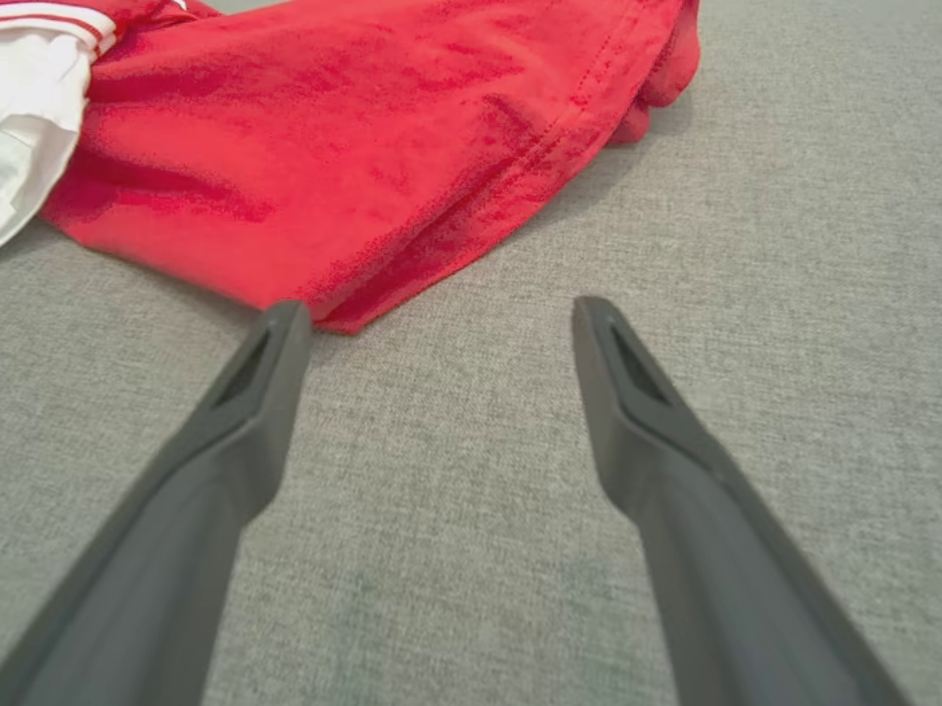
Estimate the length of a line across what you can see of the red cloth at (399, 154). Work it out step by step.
Real size ≈ 22.4 cm
Edges: (47, 202), (647, 121)
Apparent size = √((647 - 47)² + (202 - 121)²) = 605 px
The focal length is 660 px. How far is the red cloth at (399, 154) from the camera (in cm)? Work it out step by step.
Distance = focal length × real size / apparent size = 660 × 22.4 / 605 = 24.4 cm
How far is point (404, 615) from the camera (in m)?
0.143
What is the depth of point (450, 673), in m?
0.135
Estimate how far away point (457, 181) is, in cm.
19.8
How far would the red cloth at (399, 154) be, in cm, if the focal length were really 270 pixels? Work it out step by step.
Distance = focal length × real size / apparent size = 270 × 22.4 / 605 = 10.0 cm
